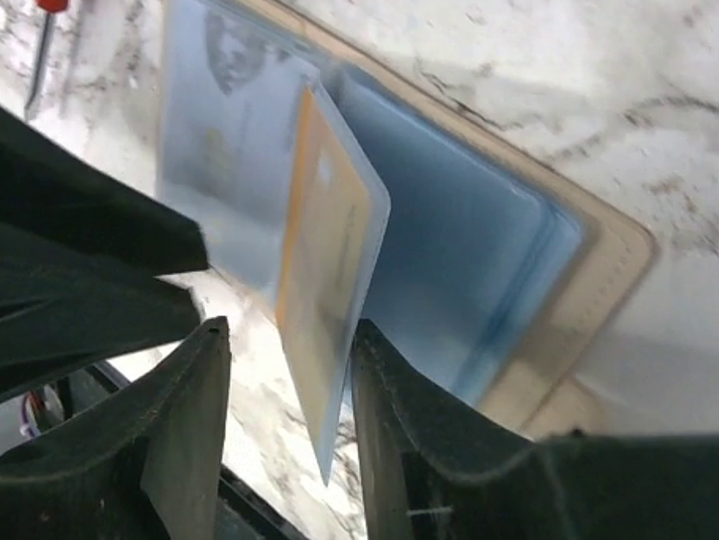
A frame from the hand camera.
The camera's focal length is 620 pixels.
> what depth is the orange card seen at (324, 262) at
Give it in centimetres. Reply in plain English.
It's about 15.4 cm away.
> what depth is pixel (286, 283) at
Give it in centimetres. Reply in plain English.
It's about 19.5 cm away.
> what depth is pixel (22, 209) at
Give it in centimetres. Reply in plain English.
It's about 16.2 cm away.
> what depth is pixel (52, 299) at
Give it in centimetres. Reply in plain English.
It's about 14.4 cm away.
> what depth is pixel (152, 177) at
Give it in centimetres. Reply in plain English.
It's about 25.2 cm away.
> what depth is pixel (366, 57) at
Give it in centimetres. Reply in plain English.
It's about 15.5 cm away.
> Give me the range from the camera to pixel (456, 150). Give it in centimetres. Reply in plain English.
I'd say 13.7 cm.
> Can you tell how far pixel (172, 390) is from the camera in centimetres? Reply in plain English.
Pixel (172, 390) sits about 9.6 cm away.
